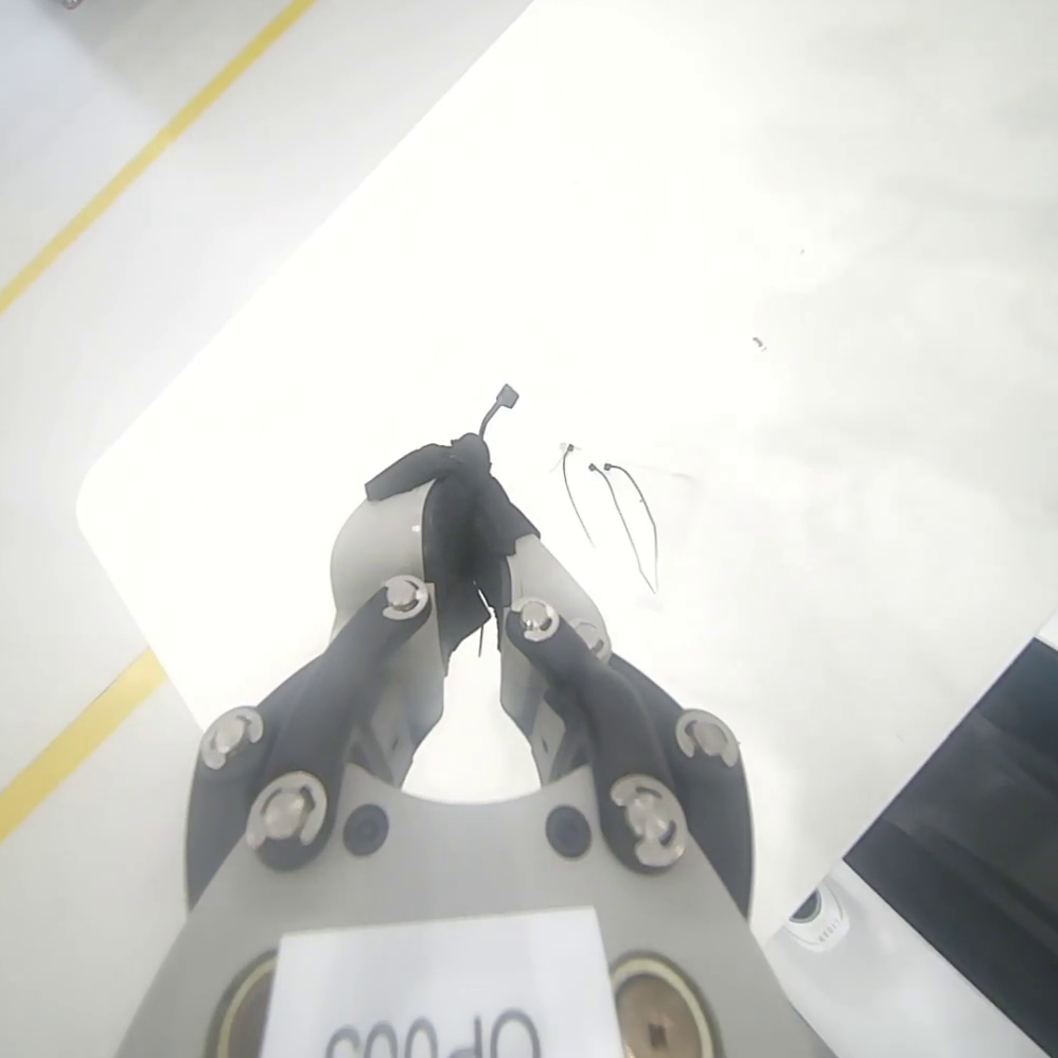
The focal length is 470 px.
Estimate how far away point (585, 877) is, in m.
0.057
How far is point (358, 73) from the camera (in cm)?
148.3
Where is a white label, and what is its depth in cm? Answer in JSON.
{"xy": [506, 986], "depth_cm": 4.8}
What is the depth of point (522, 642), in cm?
8.7
